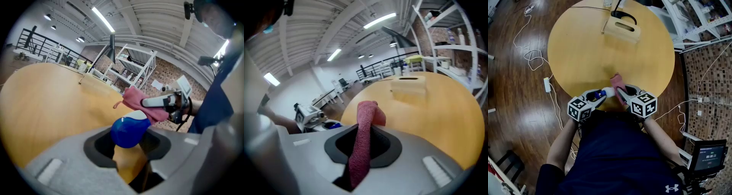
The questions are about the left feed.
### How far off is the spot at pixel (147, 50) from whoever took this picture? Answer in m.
1.643 meters

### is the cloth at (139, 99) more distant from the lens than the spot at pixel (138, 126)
yes

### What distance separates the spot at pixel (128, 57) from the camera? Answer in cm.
132.7 centimeters

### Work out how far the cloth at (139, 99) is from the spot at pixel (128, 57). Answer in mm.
1564 millimeters

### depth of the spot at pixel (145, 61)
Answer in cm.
149.6 centimeters

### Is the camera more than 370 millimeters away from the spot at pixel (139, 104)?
no

